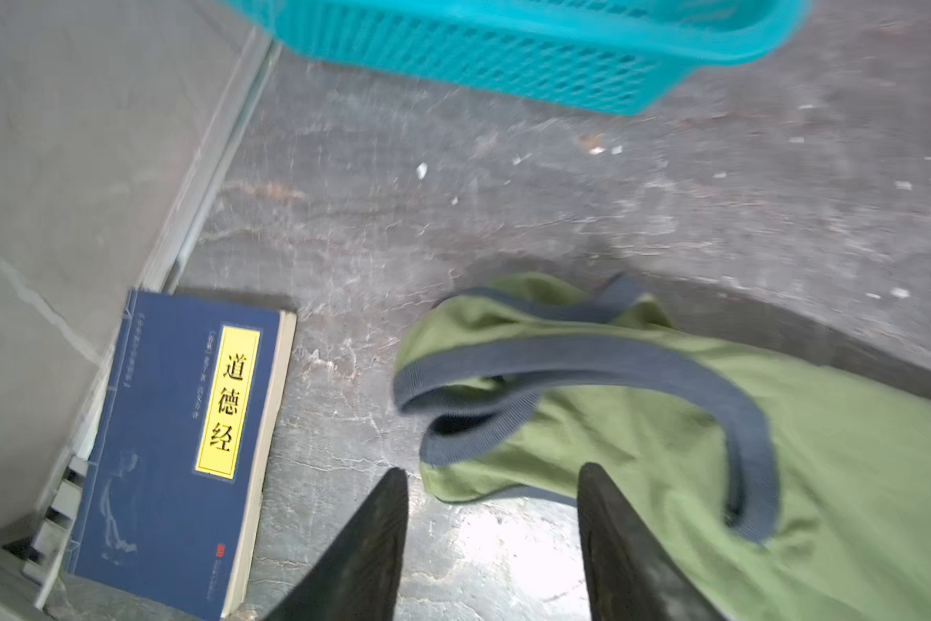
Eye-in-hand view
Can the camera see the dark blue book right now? yes
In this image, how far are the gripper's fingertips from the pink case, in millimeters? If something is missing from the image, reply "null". null
